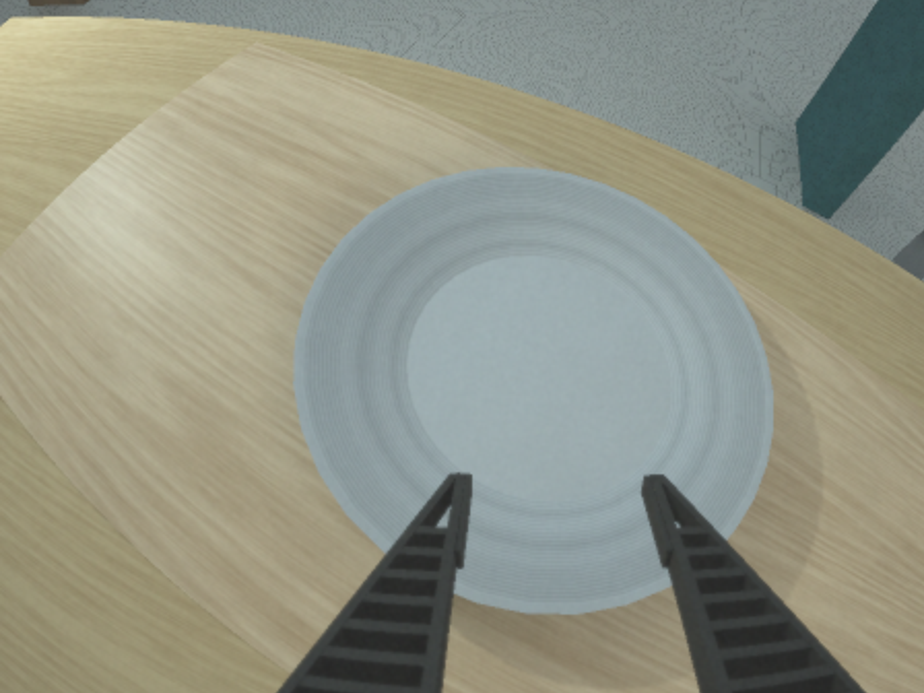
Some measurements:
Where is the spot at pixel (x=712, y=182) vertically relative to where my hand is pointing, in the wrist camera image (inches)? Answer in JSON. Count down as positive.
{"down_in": -2.1}
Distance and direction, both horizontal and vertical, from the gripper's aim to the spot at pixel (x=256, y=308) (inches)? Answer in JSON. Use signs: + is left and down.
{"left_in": 4.8, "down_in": -0.5}
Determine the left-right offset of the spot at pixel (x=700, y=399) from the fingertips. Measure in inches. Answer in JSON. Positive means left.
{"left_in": -2.6}
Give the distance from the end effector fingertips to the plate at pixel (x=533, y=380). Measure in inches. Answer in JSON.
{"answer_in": 3.7}
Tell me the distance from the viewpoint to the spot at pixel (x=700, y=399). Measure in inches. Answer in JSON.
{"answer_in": 8.9}
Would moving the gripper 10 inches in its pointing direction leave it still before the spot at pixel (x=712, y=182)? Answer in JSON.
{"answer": false}
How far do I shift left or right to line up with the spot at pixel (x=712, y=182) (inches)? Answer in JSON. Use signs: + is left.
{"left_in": -4.2}
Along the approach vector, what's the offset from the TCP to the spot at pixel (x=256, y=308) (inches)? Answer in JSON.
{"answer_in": 4.0}
